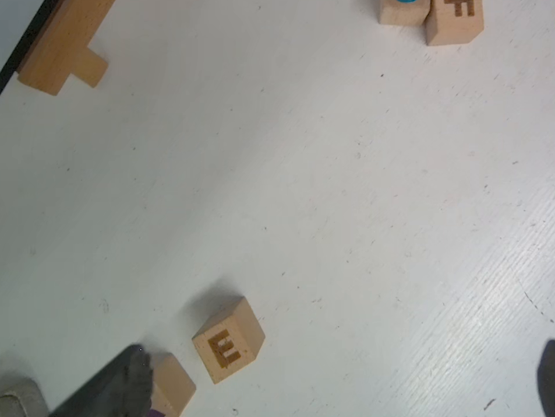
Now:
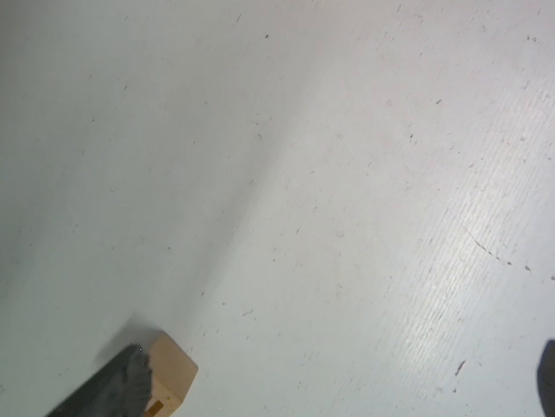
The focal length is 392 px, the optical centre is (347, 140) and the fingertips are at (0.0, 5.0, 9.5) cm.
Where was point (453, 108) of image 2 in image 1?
[526, 171]
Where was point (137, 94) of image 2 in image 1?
[269, 98]
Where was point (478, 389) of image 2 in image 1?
out of view
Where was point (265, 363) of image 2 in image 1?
[321, 349]
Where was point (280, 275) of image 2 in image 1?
[350, 276]
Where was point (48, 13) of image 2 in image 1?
[219, 20]
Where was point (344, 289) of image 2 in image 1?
[401, 303]
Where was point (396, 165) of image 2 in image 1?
[467, 208]
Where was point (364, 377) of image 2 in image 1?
[402, 386]
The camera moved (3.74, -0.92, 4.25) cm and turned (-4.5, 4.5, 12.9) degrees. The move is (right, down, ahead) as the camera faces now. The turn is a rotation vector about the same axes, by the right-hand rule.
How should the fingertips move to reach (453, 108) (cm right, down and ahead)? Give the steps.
Same point in image 1: (526, 171)
Lens distortion: small
Without the rotation = (526, 171) rotated by (4.5, -4.5, -12.9) degrees = (489, 104)
Shift in x = 489 − 453 = 36 px
Pixels from centre = 489 − 347 = 142 px
Depth = (focal length × move right − pixels from centre × move ahead) / shift = (392 × 3.74 − 142 × 4.25) / 36 = (1466.08 − 603.5) / 36 = 862.58 / 36 = 24.0 cm
Right of the camera ≈ 6.5 cm
Down from the camera ≈ -1.8 cm
Offset = (right, down, depth) − fingertips = (6.5, -1.8, 24.0) − (0.0, 5.0, 9.5) = (6.5, -6.8, 14.5) cm
Would the fingertips close on that exact spot? no
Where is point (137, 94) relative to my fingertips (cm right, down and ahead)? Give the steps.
Same point in image 1: (269, 98)
Lens distortion: small
Without the rotation = (269, 98) rotated by (4.5, -4.5, -12.9) degrees = (224, 88)
Shift in x = 224 − 137 = 87 px
Pixels from centre = 224 − 347 = -123 px
Depth = (focal length × move right − pixels from centre × move ahead) / shift = (392 × 3.74 − (-123) × 4.25) / 87 = (1466.08 − (-522.75)) / 87 = 1988.83 / 87 = 22.9 cm
Right of the camera ≈ -12.2 cm
Down from the camera ≈ -2.5 cm
Offset = (right, down, depth) − fingertips = (-12.2, -2.5, 22.9) − (0.0, 5.0, 9.5) = (-12.2, -7.5, 13.4) cm
Would the fingertips close on that exact spot? no
